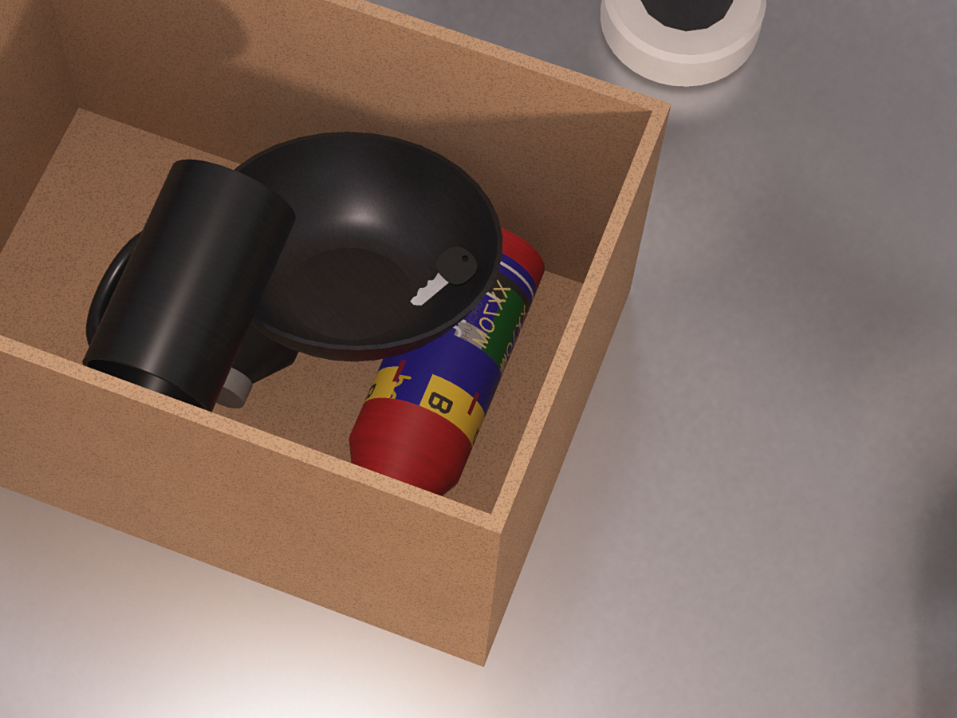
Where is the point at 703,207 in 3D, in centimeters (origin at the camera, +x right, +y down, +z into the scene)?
(14.3, -9.7, 135.9)

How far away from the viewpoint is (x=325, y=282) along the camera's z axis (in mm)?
1218

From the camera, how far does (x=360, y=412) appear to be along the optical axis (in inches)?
48.69

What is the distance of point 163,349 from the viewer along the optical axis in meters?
1.061

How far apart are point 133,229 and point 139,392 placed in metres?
0.303

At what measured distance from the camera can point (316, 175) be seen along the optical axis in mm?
1236

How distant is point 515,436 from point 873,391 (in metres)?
0.223

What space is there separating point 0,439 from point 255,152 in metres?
0.263

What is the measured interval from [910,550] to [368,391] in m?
0.334

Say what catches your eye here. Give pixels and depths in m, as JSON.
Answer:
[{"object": "key", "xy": [448, 274], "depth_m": 1.191}]

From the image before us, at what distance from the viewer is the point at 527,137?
120.1 cm

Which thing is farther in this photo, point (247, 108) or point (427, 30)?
point (247, 108)

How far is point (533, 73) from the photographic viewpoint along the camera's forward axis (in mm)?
1142

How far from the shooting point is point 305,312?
3.942ft

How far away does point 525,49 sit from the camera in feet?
4.609

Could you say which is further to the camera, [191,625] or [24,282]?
[24,282]

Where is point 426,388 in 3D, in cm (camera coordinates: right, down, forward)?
(-3.0, 1.7, 122.1)
